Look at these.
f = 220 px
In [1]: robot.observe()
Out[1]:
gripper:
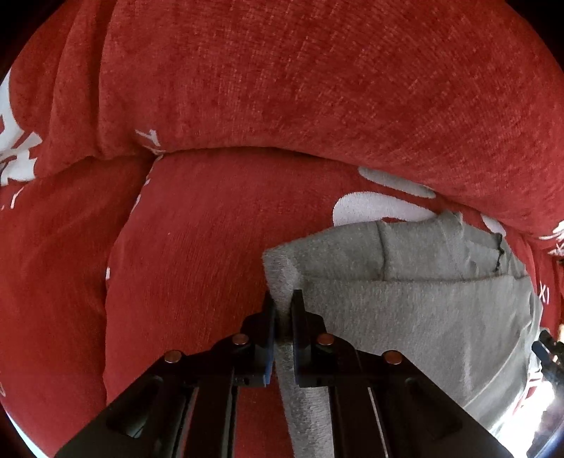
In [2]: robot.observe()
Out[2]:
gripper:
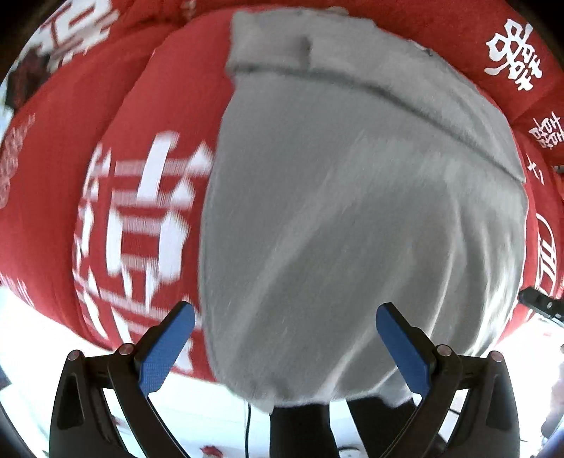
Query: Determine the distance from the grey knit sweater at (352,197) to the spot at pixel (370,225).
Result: 23 mm
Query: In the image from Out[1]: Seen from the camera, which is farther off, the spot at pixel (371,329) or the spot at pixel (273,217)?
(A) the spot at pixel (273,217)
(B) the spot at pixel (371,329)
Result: A
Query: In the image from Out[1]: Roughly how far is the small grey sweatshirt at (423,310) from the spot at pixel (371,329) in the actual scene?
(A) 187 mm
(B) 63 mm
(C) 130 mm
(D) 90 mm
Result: B
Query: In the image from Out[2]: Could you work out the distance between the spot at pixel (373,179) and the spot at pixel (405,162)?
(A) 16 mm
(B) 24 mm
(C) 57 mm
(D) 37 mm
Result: D
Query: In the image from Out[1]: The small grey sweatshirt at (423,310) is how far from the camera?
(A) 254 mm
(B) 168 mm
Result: B
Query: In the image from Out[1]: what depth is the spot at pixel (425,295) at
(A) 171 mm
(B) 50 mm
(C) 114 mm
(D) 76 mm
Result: A
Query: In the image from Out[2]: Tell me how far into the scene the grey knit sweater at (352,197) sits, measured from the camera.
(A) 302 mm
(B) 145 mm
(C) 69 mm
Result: B
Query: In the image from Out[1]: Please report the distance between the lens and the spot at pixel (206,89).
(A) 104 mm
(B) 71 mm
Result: A
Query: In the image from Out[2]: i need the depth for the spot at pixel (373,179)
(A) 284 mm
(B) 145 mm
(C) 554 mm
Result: B
